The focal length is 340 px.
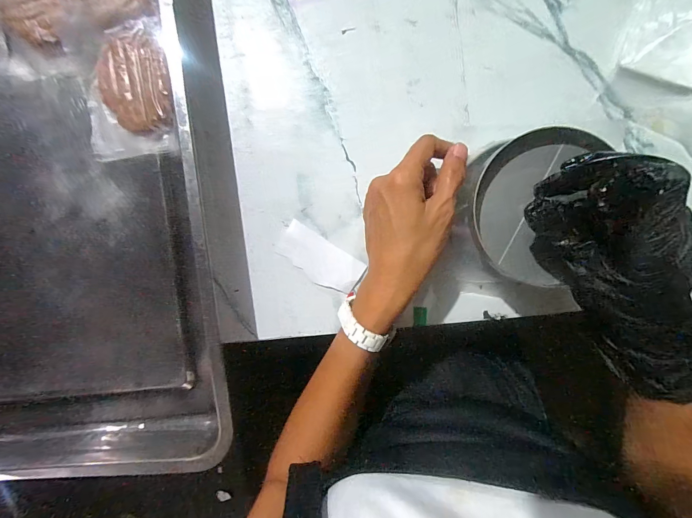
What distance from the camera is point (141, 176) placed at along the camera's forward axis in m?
0.32

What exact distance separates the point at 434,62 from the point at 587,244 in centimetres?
19.7

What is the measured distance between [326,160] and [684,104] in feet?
0.96

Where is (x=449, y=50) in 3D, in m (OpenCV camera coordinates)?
(0.089, -0.179, 0.289)

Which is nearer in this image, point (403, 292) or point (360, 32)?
point (403, 292)

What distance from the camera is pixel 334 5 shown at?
0.29m

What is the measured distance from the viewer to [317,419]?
275mm

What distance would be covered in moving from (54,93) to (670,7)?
0.54 metres

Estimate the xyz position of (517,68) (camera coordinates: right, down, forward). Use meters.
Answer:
(0.145, -0.162, 0.285)

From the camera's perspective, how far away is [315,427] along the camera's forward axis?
0.27 m

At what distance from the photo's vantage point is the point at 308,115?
303 mm

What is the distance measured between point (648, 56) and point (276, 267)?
0.35m

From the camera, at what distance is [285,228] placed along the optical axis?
31.6 centimetres

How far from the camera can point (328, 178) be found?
0.31 metres

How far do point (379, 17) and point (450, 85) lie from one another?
0.09 metres

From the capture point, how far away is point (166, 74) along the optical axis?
0.985 feet

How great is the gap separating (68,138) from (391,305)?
0.34 metres

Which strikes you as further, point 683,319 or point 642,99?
point 642,99

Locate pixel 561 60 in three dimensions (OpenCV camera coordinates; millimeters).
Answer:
(180, -166, 280)

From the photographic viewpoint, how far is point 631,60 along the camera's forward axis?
0.881 feet

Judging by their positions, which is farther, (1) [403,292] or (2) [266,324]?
(2) [266,324]
